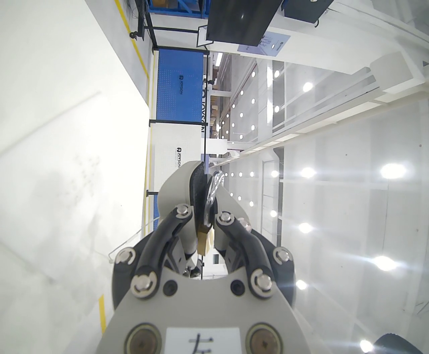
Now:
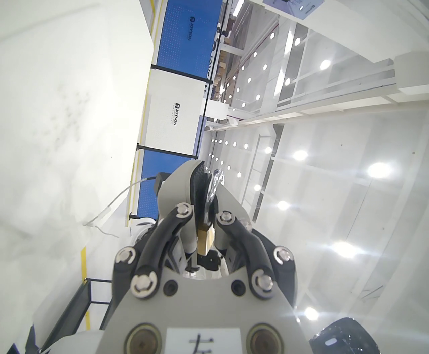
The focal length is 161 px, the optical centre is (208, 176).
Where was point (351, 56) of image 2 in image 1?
[329, 74]
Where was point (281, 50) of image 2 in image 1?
[264, 84]
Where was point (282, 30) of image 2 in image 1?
[261, 68]
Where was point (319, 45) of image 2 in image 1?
[297, 72]
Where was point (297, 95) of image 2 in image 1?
[289, 118]
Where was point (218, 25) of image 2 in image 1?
[204, 77]
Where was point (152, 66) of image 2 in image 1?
[151, 121]
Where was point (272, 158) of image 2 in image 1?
[281, 181]
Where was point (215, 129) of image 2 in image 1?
[219, 164]
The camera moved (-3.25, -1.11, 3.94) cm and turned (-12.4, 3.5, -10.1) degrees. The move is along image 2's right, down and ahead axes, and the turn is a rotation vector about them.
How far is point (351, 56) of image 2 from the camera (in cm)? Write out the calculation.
Match in image 1: (329, 74)
Lens distortion: too large to triangulate
Depth by eye ≈ 450.8 cm
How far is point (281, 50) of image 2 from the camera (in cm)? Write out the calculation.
Match in image 1: (264, 84)
Lens distortion: too large to triangulate
Depth by eye ≈ 672.7 cm
